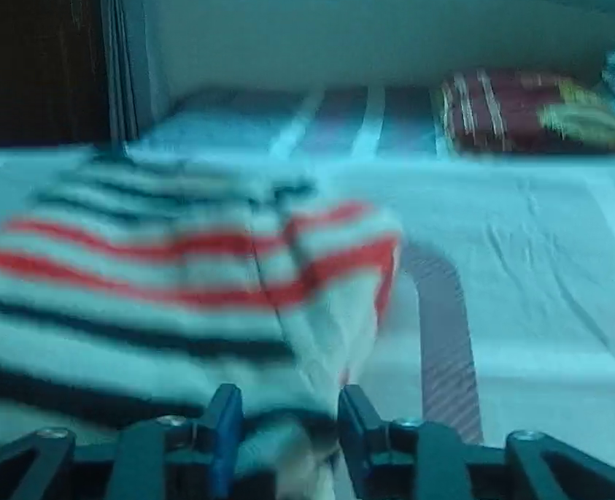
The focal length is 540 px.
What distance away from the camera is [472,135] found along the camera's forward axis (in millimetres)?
1138

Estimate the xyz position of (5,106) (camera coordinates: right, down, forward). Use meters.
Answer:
(-1.243, -0.611, 1.950)

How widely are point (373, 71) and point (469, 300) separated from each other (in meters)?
1.61

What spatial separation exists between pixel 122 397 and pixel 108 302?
0.08 m

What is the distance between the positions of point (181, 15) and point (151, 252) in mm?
1701

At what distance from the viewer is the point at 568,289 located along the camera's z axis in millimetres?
284

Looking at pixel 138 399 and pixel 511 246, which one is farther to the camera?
pixel 511 246

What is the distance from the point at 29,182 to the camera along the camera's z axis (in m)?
0.46

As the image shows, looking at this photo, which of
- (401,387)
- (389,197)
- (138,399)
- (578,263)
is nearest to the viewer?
(138,399)

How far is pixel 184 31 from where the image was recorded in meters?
1.75

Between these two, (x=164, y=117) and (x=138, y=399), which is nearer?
(x=138, y=399)

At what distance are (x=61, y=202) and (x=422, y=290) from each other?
0.22 metres

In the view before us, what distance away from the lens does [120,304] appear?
230mm

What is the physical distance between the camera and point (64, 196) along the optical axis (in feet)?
1.04

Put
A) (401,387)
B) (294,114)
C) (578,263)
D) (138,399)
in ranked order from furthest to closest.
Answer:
1. (294,114)
2. (578,263)
3. (401,387)
4. (138,399)

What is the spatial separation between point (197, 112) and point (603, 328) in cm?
145.0

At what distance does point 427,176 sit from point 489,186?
51mm

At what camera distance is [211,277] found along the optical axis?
251 mm

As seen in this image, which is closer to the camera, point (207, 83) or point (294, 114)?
point (294, 114)

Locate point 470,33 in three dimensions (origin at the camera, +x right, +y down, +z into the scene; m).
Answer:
(0.545, -0.727, 1.665)

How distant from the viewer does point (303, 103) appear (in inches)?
64.96

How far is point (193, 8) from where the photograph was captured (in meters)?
1.71

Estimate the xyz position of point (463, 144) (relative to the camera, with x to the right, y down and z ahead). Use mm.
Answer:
(344, -236, 1152)
